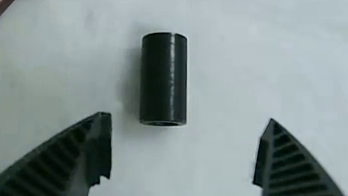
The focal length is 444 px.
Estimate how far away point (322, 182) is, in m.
0.10
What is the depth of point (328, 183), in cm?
10.0
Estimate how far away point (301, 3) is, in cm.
19.3
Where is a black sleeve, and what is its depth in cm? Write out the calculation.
Location: (165, 77)
Edges: (162, 32), (162, 125)
Span in the image = 125 - 32 = 93 px
Actual span ≈ 3.5 cm
Depth = focal length × actual span / span in the image = 444 × 3.5 / 93 = 16.7 cm
